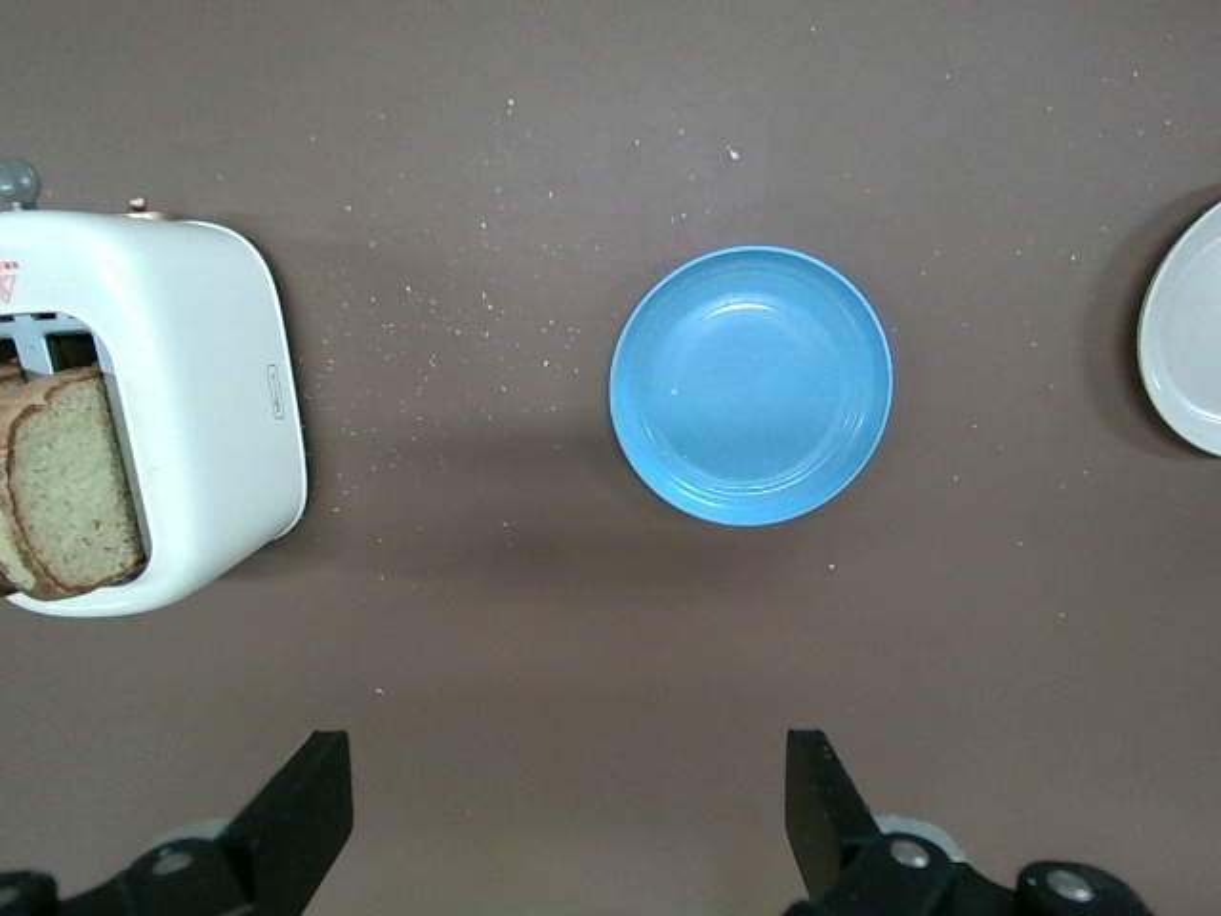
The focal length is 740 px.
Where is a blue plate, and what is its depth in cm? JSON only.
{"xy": [752, 376], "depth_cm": 53.4}
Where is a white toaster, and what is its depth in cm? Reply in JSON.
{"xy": [172, 300], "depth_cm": 39.9}
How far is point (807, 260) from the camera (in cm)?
49.9
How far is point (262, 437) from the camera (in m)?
0.484
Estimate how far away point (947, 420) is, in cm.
54.8
